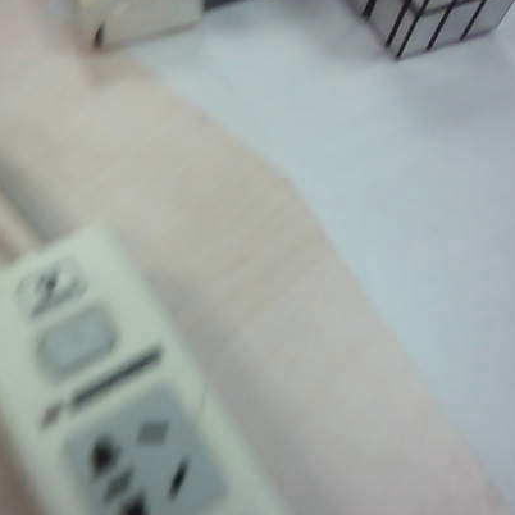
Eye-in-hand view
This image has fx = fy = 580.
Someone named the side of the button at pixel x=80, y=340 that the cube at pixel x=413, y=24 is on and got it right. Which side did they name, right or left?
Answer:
right
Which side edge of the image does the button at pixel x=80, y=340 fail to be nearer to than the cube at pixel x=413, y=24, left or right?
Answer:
right
